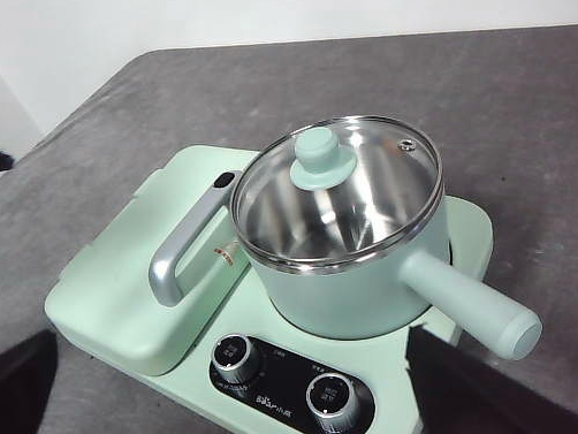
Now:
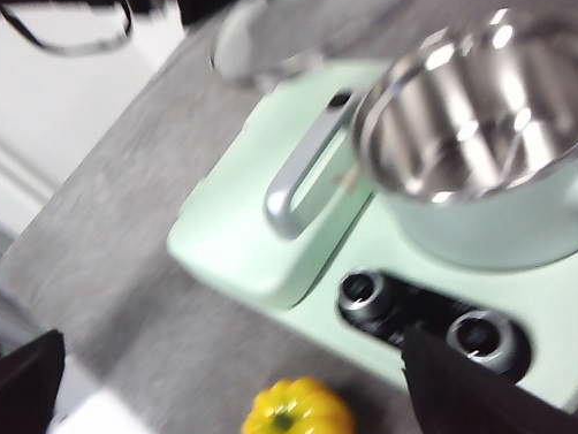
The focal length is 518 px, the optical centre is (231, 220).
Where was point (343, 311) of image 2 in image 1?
[215, 375]
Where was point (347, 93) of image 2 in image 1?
[231, 174]
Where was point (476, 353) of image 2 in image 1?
[326, 412]
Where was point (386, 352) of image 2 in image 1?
[253, 414]
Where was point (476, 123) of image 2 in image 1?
[334, 213]
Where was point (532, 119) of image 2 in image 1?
[377, 213]
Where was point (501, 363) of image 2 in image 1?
[346, 420]
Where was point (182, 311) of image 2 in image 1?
hidden
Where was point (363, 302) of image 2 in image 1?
[234, 365]
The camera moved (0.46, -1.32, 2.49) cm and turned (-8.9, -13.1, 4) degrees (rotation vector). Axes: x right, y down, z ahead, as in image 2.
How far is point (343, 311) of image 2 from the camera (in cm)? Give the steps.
In image 1: (215, 375)
Lens distortion: small
With the camera's turn undone = (215, 375) rotated by (8.9, 13.1, -4) degrees = (342, 289)
Disparity in y = 289 - 311 = -22 px
Pixels from centre = 289 - 220 = 69 px
Depth = (focal length · move down - pixels from centre · move ahead) / disparity = (518 · (-1.32) - 69 · 2.49) / (-22) = (-683.76 - 171.81) / (-22) = -855.57 / (-22) = 38.9 cm
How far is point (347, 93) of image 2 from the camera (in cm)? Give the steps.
In image 1: (231, 174)
Lens distortion: small
With the camera's turn undone = (231, 174) rotated by (8.9, 13.1, -4) degrees = (347, 84)
Disparity in y = 84 - 93 = -9 px, too small to triangulate
Estimated depth ≈ 41.7 cm
